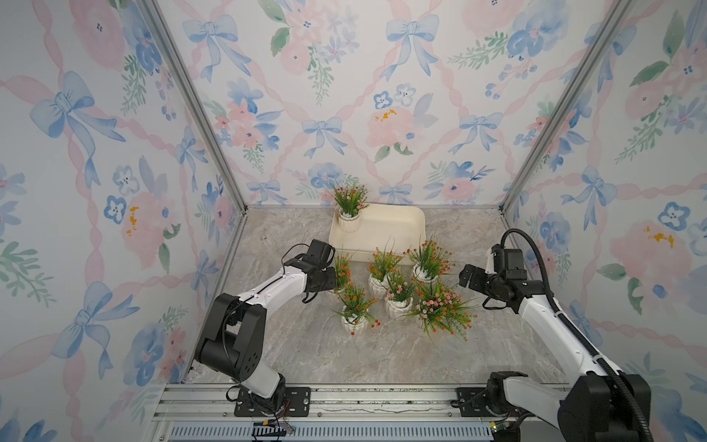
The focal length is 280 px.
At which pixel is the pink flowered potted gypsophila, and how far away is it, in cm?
(350, 196), 104.2 cm
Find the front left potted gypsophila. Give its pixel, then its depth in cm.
(355, 319), 78.3 cm
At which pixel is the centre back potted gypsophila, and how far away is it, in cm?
(383, 262), 91.1 cm
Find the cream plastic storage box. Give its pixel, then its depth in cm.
(395, 227), 114.9 cm
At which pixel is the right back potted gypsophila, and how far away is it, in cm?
(428, 259), 92.7 cm
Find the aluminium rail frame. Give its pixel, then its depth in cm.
(424, 414), 74.5 cm
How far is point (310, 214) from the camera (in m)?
1.210
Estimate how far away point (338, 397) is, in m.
0.772
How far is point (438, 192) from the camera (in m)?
1.224
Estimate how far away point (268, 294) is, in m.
0.524
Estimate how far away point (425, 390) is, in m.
0.792
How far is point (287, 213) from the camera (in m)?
1.214
